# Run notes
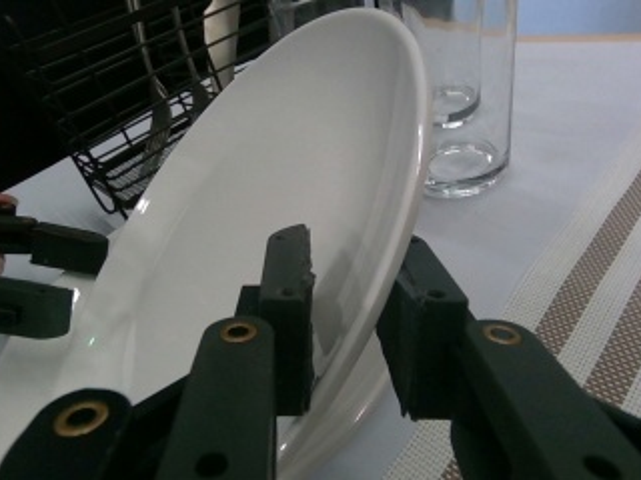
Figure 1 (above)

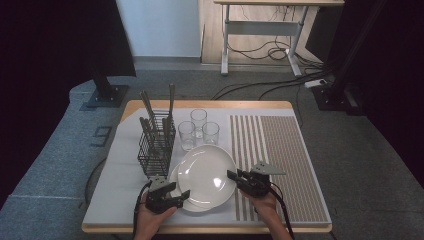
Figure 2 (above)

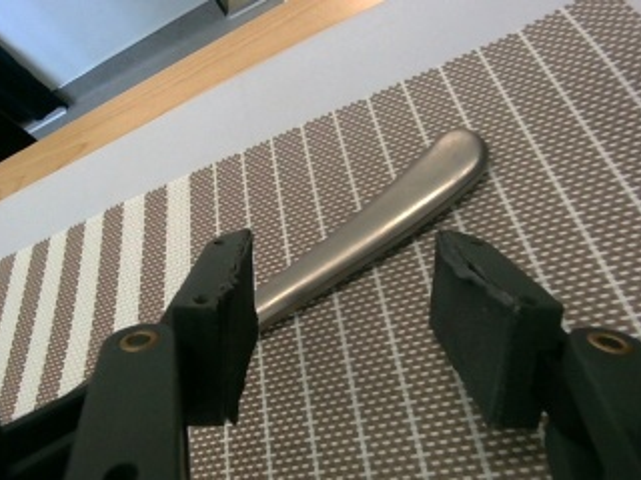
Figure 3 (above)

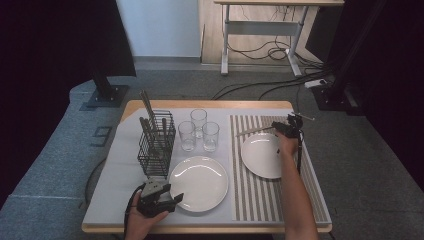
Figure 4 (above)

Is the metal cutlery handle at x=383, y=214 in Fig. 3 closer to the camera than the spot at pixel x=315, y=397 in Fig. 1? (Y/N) N
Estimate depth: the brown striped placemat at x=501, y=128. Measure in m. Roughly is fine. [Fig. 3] 0.13 metres
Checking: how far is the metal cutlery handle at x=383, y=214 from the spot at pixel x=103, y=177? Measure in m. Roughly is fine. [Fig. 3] 0.14 metres
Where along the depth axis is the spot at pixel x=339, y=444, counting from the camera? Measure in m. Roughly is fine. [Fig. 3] 0.11 metres
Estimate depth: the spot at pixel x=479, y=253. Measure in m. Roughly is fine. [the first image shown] 0.21 metres
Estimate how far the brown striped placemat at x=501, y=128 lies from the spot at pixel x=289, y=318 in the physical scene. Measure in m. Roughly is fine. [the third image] 0.08 metres
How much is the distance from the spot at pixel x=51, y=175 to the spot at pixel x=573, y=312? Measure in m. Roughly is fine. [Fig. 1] 0.47 metres
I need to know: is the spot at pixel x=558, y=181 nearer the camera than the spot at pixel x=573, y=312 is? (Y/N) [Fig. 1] N
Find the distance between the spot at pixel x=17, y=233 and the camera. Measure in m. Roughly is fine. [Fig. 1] 0.23 metres
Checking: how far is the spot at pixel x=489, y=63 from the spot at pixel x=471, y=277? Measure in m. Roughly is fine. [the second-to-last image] 0.09 metres
